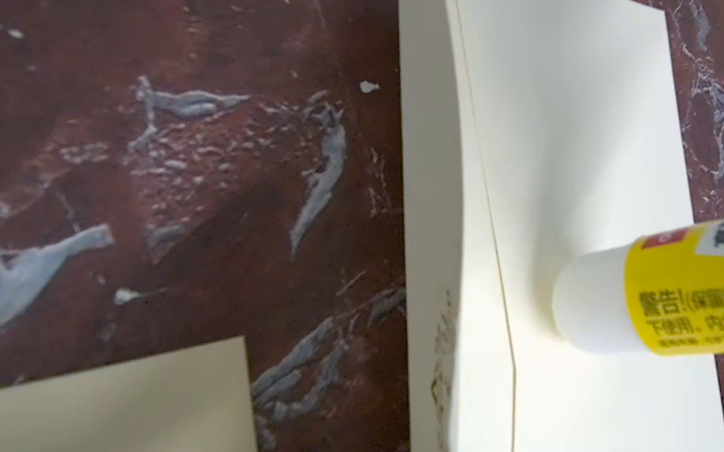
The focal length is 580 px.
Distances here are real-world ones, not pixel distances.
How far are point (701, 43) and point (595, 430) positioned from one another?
0.543ft

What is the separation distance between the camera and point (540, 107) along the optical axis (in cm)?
17.7

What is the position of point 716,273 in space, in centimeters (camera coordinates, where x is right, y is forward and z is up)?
(6.9, 10.5, -0.9)

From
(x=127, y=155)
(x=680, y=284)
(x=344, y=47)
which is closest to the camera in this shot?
(x=680, y=284)

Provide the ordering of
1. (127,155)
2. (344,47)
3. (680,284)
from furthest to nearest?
(344,47)
(127,155)
(680,284)

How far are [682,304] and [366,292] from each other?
0.07 metres

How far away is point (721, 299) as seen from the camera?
105 mm

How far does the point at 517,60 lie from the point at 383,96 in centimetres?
5.0

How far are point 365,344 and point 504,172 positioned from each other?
0.201 ft

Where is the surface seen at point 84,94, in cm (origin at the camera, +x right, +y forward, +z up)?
(-5.7, 13.1, 2.7)

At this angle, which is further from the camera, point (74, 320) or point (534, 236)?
point (534, 236)

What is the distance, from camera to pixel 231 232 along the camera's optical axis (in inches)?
5.39

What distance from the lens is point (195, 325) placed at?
0.428 feet

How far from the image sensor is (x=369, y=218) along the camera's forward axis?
0.15 metres

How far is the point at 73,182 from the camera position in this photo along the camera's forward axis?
0.13 metres

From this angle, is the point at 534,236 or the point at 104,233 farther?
the point at 534,236

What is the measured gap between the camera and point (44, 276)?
122mm

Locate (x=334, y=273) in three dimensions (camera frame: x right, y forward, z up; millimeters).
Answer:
(-5, 144, -10)

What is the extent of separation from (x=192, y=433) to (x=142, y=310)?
0.03 m

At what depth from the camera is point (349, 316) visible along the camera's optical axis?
0.469ft

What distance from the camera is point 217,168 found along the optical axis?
5.46 inches

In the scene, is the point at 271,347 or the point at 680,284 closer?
the point at 680,284
